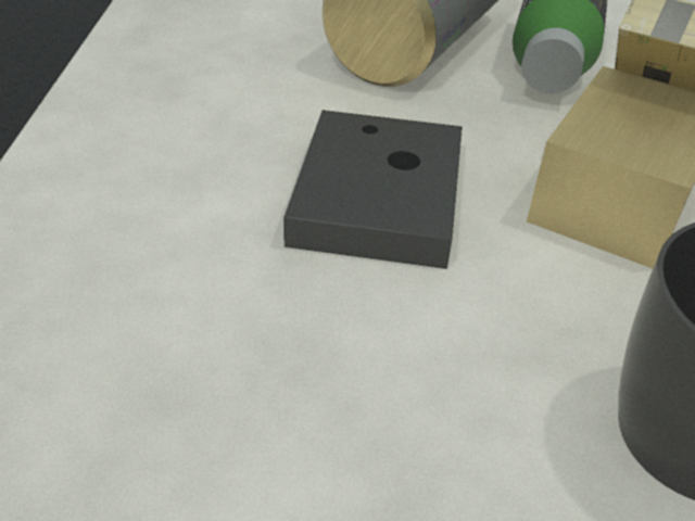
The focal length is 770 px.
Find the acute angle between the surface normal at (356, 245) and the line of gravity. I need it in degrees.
90
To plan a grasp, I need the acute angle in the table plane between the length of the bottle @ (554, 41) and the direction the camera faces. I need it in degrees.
15
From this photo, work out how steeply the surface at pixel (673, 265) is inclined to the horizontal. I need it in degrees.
89
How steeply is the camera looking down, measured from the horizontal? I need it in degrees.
42
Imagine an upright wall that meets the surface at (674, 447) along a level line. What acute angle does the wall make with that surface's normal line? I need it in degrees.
82
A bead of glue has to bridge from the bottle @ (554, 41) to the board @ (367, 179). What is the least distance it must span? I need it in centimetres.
6
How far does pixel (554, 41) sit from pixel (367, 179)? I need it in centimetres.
13
